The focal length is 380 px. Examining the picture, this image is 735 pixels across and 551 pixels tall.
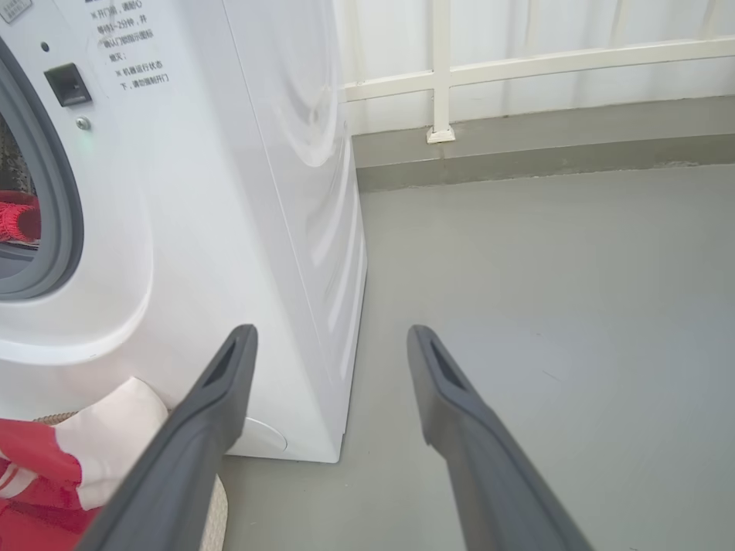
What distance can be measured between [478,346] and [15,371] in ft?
1.881

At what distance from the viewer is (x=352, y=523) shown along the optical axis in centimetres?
39.4

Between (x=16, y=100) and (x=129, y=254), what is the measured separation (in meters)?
0.117

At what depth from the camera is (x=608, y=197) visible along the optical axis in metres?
0.795

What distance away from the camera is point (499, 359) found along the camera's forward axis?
53.5 centimetres

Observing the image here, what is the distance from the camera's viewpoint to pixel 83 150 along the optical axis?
0.214 m

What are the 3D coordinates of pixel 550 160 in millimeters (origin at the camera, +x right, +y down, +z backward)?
(389, -248, -856)

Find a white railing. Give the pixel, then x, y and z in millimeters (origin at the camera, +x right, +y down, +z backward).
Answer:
[522, 62], at (327, -456, -838)

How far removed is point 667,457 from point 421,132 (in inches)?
31.76

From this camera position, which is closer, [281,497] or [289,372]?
[289,372]

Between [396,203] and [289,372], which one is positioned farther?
[396,203]

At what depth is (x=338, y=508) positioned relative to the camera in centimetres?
40.6

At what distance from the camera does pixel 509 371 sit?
20.40 inches

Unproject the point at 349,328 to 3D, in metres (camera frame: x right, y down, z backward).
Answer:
(-0.024, 0.068, -0.491)

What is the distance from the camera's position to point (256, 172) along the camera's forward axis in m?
0.227

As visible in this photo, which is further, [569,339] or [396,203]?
[396,203]

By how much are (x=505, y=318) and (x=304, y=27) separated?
46.9 centimetres

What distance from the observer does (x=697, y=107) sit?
2.973 feet
